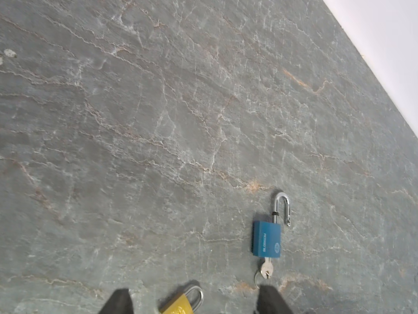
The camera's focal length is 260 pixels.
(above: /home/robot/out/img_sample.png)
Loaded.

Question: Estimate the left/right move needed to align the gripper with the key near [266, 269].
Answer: Maybe 8.6 cm right.

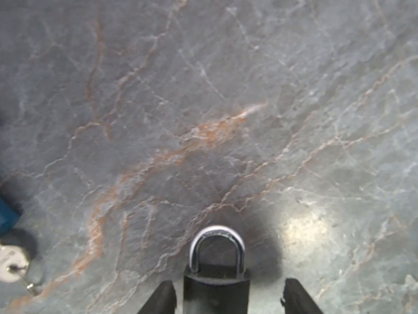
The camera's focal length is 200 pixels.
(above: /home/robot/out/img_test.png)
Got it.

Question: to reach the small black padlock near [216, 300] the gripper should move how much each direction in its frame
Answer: It needs 0.4 cm left, 0.1 cm down and 0.2 cm back.

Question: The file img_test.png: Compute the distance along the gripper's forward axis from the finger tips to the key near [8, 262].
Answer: That'd be 1.1 cm.

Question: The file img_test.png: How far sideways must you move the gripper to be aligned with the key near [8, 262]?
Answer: Best guess: 10.4 cm left.

